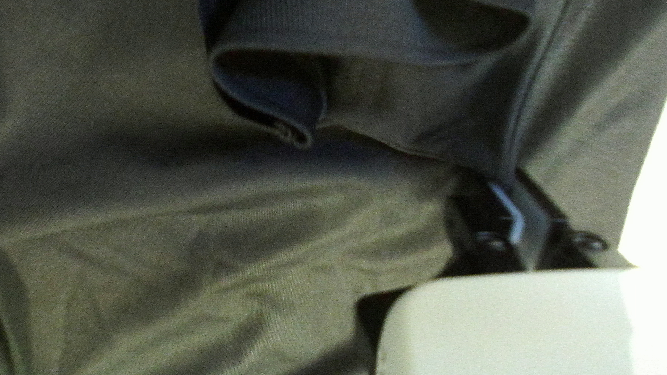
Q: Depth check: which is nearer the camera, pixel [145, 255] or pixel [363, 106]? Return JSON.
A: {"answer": "pixel [363, 106]"}
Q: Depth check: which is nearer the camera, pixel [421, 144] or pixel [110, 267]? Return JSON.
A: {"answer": "pixel [421, 144]"}
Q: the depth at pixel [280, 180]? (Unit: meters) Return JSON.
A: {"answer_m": 0.168}
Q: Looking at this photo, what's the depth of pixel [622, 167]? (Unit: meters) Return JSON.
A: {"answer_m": 0.173}
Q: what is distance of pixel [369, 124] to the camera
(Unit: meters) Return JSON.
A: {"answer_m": 0.158}
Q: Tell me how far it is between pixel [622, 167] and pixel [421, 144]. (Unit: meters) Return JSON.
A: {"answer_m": 0.096}
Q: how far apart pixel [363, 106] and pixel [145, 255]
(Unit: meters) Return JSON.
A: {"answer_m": 0.135}
